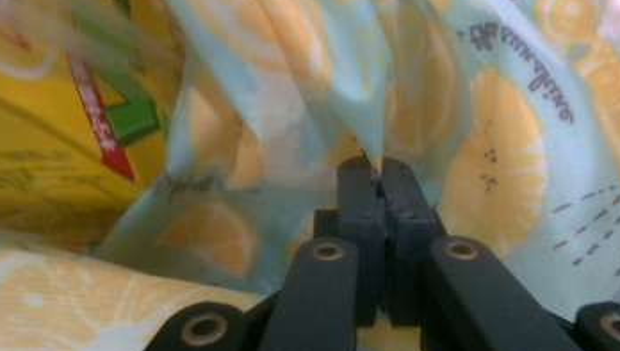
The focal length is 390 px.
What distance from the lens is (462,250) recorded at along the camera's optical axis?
0.07 meters

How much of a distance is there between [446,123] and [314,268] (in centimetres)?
6.9

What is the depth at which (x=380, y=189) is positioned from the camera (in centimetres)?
9.3

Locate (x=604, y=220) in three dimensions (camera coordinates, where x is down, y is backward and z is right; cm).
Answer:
(1.2, -9.7, 7.8)

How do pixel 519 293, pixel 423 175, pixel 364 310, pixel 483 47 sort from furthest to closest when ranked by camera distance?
pixel 423 175, pixel 483 47, pixel 364 310, pixel 519 293

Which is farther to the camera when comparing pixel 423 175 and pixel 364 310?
pixel 423 175

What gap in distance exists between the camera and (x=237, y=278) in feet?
0.38

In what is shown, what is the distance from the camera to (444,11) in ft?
0.35

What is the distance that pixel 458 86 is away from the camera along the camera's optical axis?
0.11 metres

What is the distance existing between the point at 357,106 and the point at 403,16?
0.04m

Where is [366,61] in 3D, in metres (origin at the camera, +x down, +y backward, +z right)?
(-0.031, -0.102, 0.015)

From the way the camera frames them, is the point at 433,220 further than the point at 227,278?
No

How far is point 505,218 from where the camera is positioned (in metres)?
0.10

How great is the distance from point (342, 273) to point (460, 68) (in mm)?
74

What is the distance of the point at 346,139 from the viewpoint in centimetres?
10.8

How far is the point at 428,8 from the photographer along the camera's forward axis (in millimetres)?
110

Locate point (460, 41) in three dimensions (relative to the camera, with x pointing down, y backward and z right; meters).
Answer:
(-0.038, -0.106, 0.043)

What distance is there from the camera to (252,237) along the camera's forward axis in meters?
0.12

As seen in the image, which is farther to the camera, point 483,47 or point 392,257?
point 483,47

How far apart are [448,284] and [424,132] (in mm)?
68

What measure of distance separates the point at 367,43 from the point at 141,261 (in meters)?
0.09

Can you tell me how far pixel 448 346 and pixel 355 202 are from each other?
3.3 cm

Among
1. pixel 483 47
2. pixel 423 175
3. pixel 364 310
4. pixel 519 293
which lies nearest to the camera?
pixel 519 293
